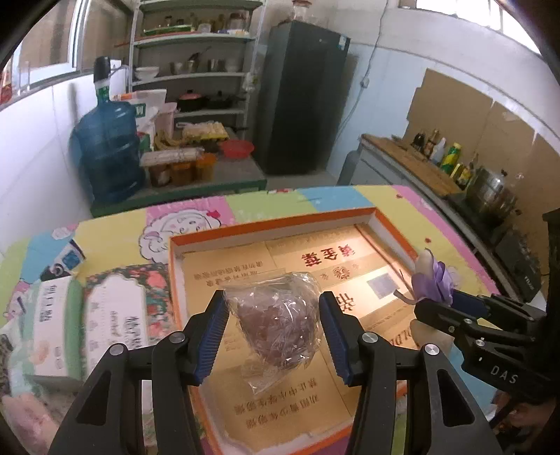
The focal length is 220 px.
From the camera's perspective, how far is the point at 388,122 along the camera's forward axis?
138.0 cm

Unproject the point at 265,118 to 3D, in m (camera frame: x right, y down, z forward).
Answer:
(-0.098, -1.094, 1.733)

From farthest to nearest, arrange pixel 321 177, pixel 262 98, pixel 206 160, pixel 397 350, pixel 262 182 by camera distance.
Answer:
pixel 321 177 > pixel 262 98 > pixel 262 182 > pixel 206 160 > pixel 397 350

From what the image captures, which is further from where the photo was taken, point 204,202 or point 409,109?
point 409,109

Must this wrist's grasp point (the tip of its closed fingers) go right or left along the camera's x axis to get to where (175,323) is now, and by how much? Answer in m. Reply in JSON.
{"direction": "left", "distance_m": 0.076}

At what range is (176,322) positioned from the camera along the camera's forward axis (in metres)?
0.144

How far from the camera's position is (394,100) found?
4.092 feet

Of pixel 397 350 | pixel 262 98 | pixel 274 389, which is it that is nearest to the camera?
pixel 397 350

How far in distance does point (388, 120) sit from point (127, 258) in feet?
6.096

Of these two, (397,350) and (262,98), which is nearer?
(397,350)

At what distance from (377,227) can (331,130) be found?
1963 mm

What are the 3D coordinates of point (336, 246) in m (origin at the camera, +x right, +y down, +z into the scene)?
(0.080, 0.010, 0.279)

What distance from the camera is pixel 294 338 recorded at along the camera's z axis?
0.351ft

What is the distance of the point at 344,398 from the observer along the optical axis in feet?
0.483

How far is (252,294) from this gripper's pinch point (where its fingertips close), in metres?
0.027

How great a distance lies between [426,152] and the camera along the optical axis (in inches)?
43.02

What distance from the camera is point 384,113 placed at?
4.547 ft

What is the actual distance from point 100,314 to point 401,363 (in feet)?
0.607

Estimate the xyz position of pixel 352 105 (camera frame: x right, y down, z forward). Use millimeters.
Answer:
(722, -1259, 1652)

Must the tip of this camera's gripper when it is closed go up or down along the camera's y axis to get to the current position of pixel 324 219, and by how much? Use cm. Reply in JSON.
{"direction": "up", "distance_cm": 6.2}

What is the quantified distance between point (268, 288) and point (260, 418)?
117mm

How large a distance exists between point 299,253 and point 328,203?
14.0 cm

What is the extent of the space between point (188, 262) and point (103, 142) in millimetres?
730

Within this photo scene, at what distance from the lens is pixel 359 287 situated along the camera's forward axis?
23.3 cm

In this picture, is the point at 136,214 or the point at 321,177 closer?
the point at 136,214

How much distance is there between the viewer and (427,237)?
1.127 ft

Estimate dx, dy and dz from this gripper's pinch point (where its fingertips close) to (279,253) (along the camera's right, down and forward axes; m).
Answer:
(0.004, -0.019, 0.127)
